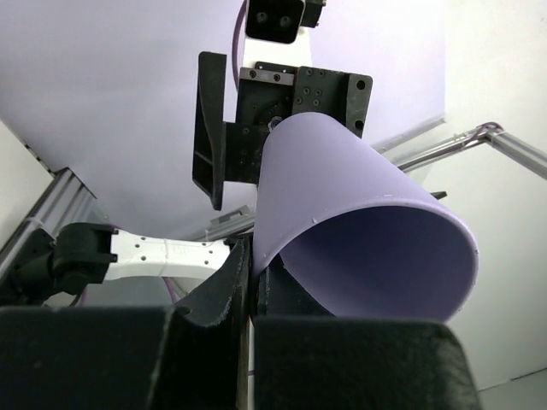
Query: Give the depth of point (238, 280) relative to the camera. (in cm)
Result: 9.7 centimetres
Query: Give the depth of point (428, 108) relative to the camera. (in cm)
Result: 85.8 centimetres
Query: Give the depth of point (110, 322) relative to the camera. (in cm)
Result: 3.2 centimetres
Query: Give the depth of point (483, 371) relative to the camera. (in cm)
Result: 196.0 centimetres
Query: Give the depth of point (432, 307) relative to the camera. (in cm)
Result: 13.3 centimetres
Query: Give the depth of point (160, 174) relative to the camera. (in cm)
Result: 76.1 centimetres
